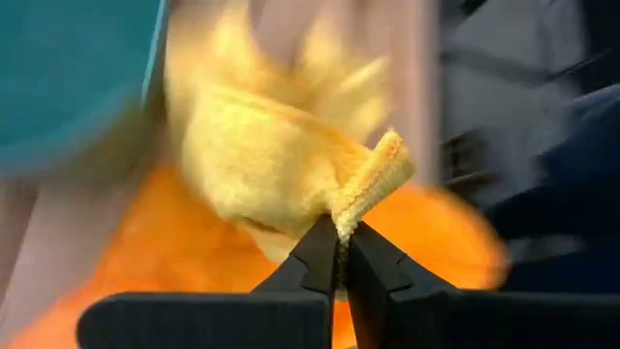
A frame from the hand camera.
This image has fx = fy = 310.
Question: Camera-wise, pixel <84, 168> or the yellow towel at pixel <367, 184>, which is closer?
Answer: The yellow towel at pixel <367, 184>.

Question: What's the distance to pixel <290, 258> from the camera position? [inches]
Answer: 2.9 in.

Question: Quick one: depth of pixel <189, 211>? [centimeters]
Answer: 23.5 cm.

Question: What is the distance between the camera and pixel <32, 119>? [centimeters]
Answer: 22.6 cm.

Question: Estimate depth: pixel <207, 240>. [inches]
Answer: 9.1 in.

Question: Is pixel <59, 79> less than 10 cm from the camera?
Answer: No.

